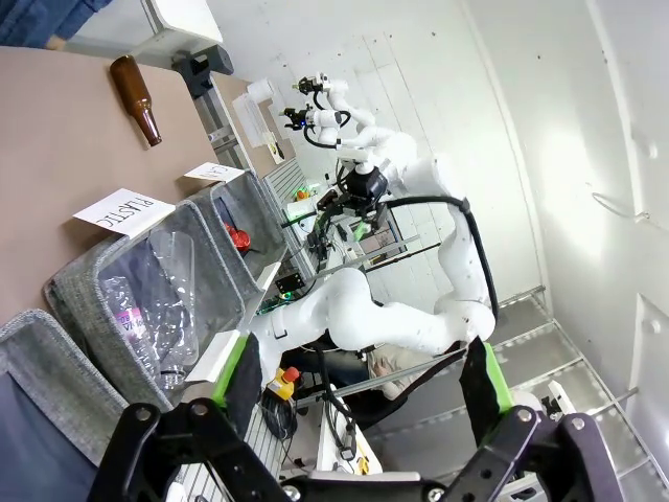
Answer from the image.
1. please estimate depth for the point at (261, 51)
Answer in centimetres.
Around 236 cm.
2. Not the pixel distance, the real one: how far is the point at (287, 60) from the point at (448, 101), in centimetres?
121 cm or so.
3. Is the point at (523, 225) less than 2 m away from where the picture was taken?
nope
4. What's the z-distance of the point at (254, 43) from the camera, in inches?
The depth is 92 in.
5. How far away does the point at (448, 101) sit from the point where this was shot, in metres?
I'd estimate 2.52 m.
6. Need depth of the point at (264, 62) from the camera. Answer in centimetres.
Looks like 239 cm.
